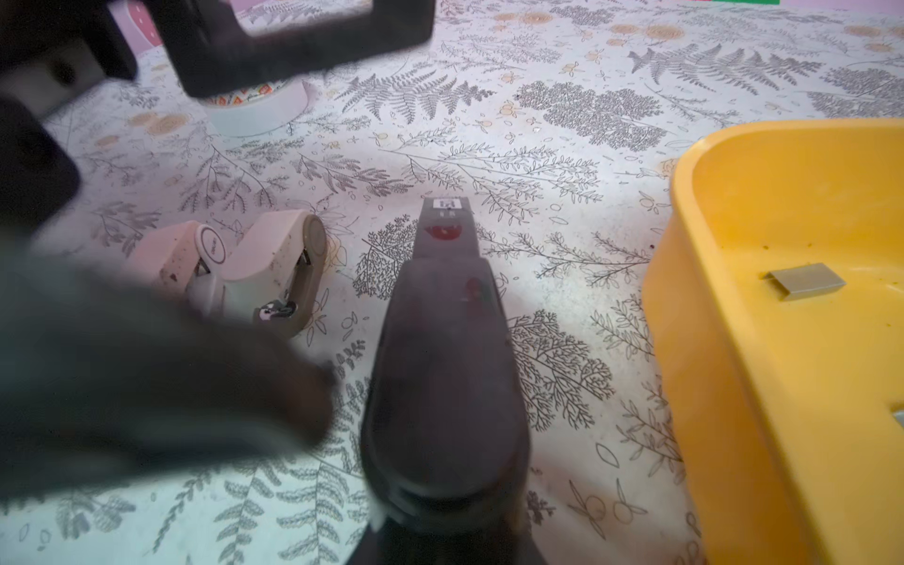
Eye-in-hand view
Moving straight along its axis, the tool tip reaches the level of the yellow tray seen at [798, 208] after 8 cm.
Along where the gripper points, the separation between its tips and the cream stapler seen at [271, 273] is 7 cm.
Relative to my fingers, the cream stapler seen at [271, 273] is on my left.
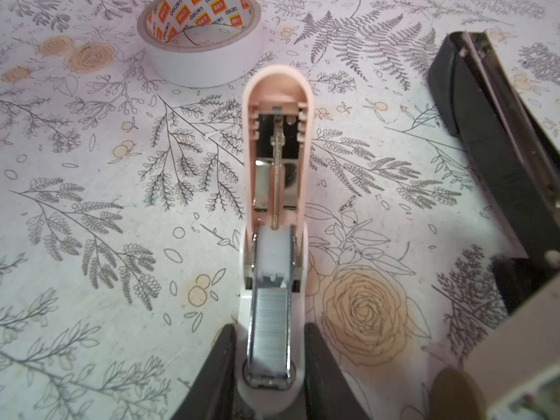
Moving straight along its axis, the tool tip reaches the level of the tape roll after 18 cm.
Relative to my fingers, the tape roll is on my left.
